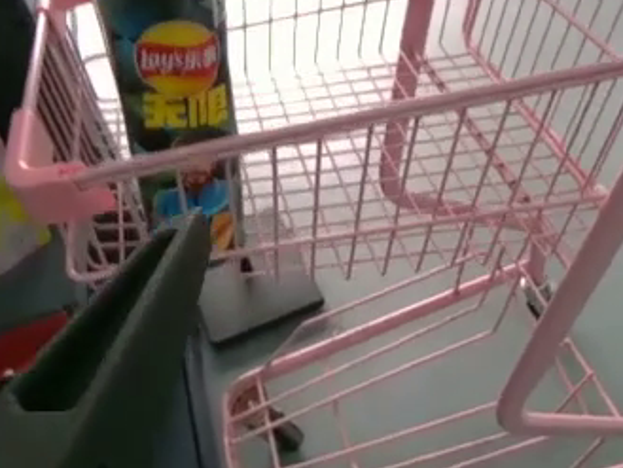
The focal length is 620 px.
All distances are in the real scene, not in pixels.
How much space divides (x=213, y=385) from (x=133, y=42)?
0.864m

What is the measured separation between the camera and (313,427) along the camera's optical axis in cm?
104.1

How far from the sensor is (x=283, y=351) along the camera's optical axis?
1.150 m

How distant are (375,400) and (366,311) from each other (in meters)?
0.188

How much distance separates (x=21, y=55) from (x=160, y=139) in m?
0.261

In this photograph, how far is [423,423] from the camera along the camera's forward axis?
3.364 ft

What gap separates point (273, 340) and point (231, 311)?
99 millimetres

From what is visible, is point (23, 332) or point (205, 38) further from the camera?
point (23, 332)

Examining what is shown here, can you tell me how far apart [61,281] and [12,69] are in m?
0.186

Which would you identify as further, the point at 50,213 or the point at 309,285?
the point at 309,285

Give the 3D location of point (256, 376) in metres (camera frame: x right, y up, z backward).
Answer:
(-0.083, -0.222, -0.984)

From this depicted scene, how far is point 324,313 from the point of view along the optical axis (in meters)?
1.217

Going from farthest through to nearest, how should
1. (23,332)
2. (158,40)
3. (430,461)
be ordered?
(430,461) > (23,332) > (158,40)

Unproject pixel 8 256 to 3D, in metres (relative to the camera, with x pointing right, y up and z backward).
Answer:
(-0.273, -0.021, -0.609)

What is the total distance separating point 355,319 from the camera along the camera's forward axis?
118.5cm

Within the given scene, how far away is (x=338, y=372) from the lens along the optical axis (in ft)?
3.607

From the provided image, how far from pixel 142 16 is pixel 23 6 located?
0.855 ft

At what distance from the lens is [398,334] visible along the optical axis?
1152 millimetres

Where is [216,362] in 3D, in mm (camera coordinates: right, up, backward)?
(-166, -232, -1146)

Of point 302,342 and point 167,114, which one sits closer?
point 167,114

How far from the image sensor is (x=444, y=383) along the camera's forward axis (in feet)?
3.518

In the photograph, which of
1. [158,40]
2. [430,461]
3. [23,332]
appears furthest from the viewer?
[430,461]

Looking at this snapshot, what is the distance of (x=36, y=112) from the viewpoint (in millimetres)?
405
